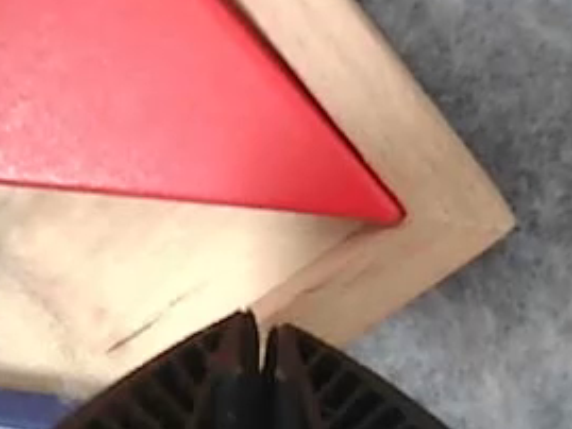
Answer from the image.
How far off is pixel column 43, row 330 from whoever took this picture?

5.6 inches.

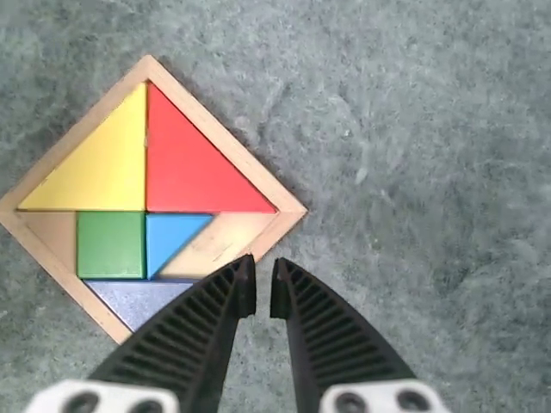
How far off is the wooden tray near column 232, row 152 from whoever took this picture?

8.1 inches.

